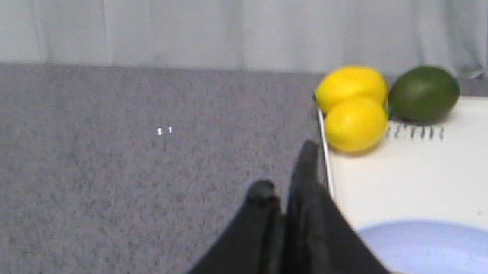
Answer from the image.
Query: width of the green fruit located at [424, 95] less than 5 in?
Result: Yes.
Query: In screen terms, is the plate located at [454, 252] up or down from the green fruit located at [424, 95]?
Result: down
